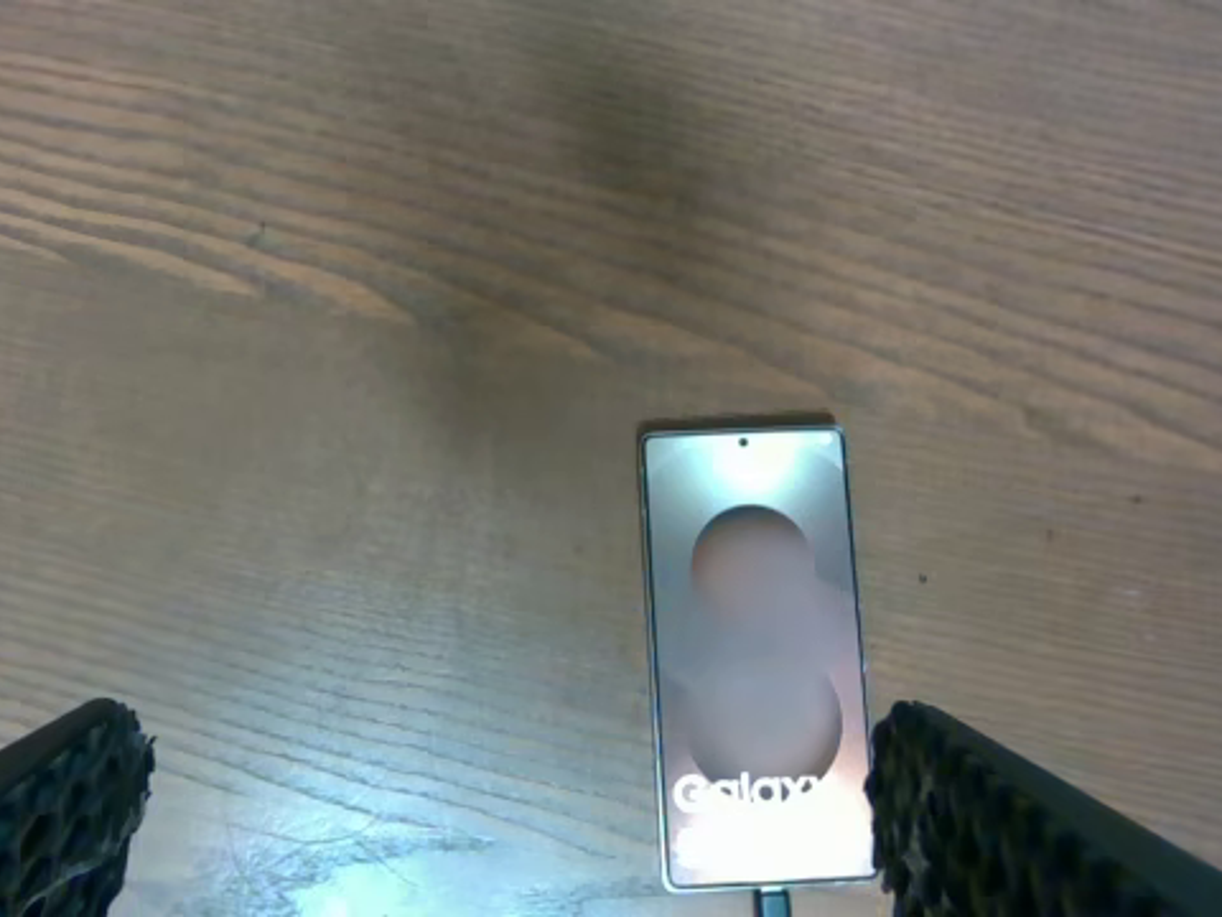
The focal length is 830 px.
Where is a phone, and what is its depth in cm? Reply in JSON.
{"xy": [744, 480], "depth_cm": 30.3}
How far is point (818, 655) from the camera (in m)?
0.30
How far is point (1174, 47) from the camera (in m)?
0.34
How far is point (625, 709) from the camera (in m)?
0.30
